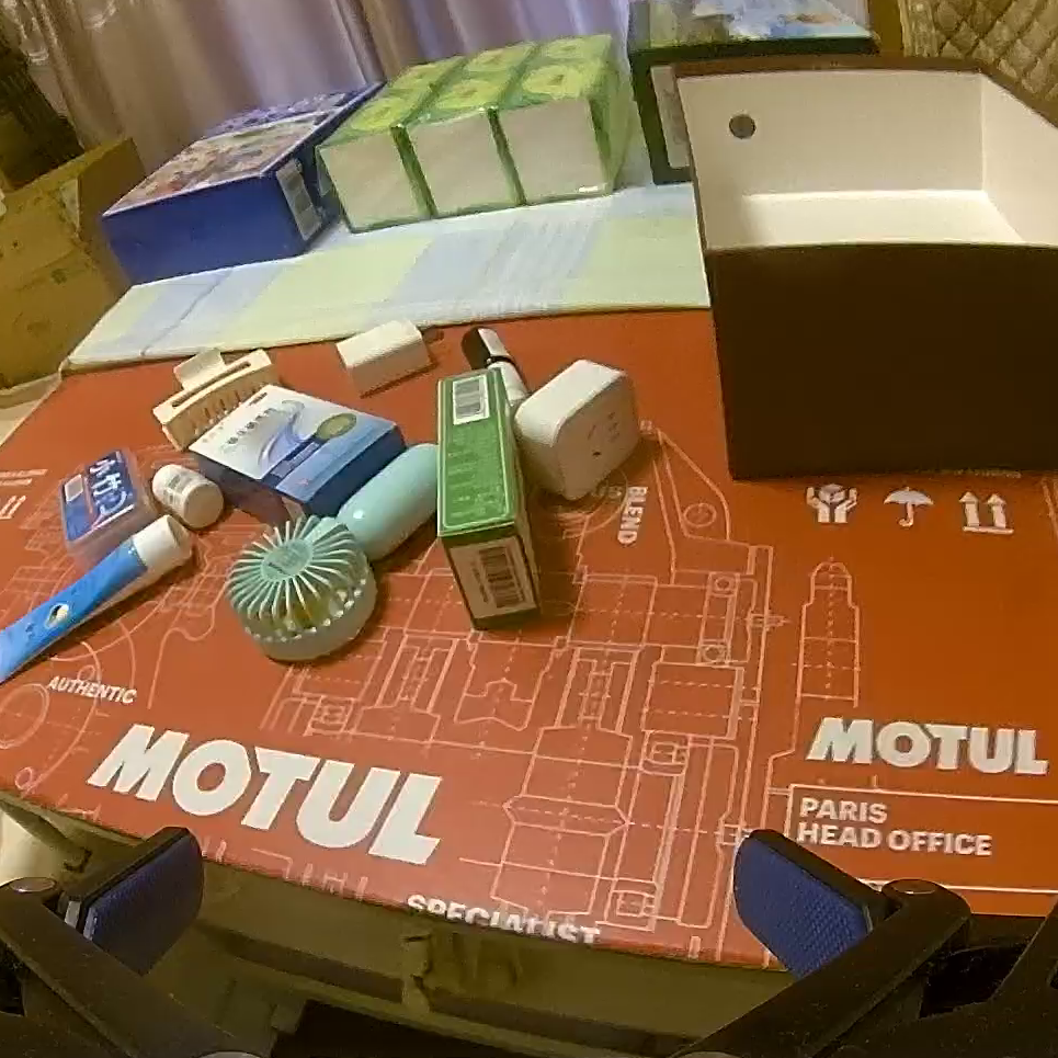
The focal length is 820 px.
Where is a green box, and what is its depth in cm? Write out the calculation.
Location: (485, 532)
Endpoints: (438, 505), (524, 492)
Size in the image = √((524 - 438)² + (505 - 492)²) = 87 px
Physical size ≈ 3.3 cm
Depth = focal length × physical size / size in the image = 820 × 3.3 / 87 = 31.1 cm
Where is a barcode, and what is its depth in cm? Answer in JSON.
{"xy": [467, 394], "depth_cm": 36.4}
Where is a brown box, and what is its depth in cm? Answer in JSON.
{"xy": [936, 284], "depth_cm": 25.8}
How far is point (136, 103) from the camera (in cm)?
161.4
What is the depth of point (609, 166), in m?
0.59
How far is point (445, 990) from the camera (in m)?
0.62
